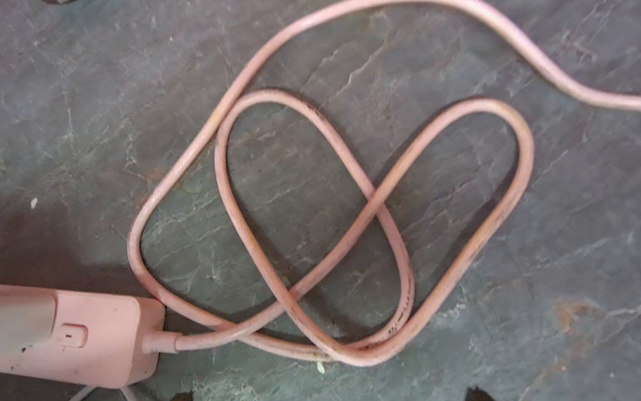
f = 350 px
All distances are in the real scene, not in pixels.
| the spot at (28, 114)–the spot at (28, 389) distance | 7in. |
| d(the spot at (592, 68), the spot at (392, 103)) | 4in. |
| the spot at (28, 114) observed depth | 11in. |
